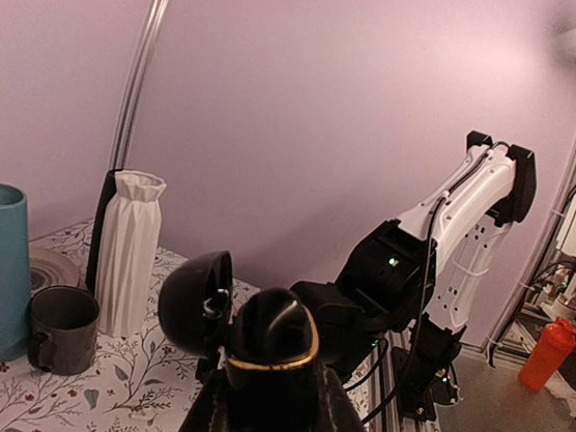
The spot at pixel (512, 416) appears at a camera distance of 522 mm.
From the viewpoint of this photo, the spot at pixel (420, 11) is 622 mm away.
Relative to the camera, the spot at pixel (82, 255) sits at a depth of 629 mm.
